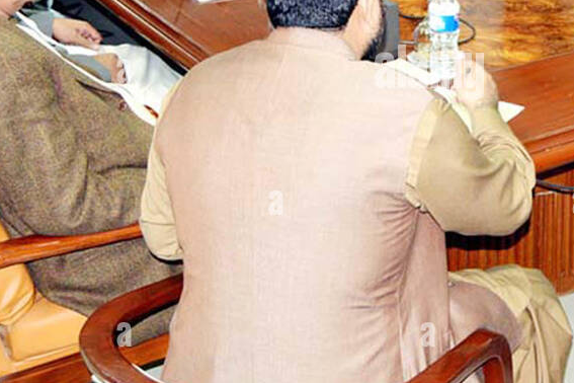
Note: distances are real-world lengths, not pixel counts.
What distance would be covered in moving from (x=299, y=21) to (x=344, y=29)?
2.5 inches

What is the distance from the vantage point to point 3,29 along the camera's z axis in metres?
1.79

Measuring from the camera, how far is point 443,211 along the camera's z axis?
1356mm

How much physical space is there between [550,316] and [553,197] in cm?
62

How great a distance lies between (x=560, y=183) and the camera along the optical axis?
2.38m

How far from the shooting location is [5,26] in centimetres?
182

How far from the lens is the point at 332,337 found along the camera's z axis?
1353mm

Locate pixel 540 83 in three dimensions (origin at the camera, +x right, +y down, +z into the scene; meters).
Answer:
(0.46, -0.20, 2.03)

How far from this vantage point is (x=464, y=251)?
2.34 metres

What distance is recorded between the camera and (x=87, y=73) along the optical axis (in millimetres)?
2013

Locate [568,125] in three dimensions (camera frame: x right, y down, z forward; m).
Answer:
(0.47, -0.11, 1.86)

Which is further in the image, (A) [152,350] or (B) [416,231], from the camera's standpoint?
(A) [152,350]

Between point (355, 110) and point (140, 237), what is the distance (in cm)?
69

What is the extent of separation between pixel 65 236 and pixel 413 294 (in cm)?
57

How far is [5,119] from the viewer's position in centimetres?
172

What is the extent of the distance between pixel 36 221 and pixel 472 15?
43.2 inches

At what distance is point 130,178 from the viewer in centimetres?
189

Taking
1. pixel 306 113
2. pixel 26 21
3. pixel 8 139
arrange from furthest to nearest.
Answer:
pixel 26 21, pixel 8 139, pixel 306 113

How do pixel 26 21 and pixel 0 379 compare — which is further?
pixel 26 21

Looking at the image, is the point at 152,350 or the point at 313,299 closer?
the point at 313,299

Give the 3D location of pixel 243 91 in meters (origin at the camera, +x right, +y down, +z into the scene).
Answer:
(-0.05, -0.12, 1.32)

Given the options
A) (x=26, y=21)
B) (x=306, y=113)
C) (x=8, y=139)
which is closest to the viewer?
(x=306, y=113)

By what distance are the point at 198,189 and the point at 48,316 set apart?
60 centimetres
